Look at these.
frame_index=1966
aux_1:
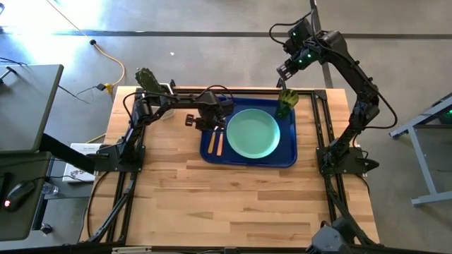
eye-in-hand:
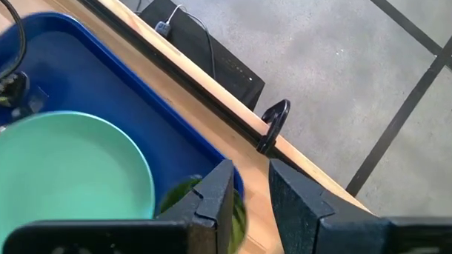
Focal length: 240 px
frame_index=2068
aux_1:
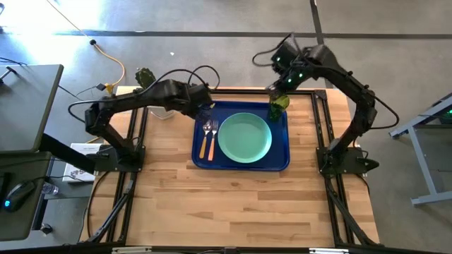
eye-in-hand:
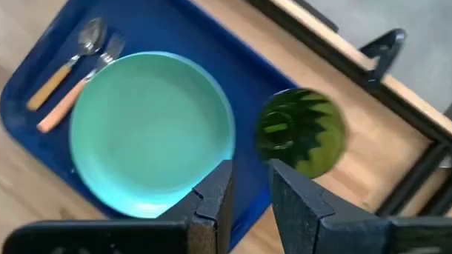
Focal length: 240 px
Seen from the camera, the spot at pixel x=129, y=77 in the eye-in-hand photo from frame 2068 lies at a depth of 0.38 m.
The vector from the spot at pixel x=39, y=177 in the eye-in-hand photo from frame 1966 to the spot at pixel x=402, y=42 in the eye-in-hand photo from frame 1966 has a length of 1.85 m.
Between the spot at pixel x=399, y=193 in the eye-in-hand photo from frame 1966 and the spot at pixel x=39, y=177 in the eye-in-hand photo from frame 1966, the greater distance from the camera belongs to the spot at pixel x=399, y=193 in the eye-in-hand photo from frame 1966.
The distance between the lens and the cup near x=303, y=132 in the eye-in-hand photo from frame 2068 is 0.24 m.
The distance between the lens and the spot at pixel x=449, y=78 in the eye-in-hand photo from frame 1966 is 1.46 m.
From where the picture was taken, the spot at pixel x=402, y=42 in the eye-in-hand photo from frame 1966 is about 1.46 m away.
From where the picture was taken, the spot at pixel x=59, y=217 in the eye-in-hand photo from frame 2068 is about 0.42 m away.
